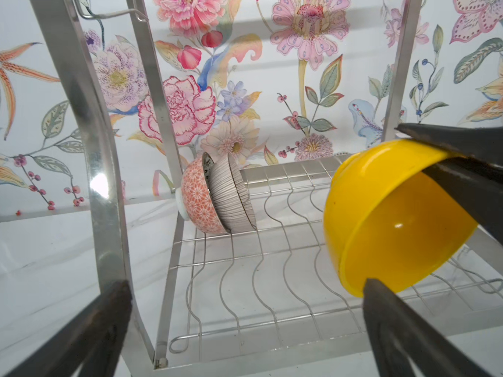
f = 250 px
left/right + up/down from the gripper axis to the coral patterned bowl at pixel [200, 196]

0.060 m left; 0.096 m down.

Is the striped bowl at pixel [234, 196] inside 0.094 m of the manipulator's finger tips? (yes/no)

No.

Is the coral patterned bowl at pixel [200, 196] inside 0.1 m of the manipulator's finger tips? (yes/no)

No.

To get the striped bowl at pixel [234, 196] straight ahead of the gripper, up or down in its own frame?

Down.

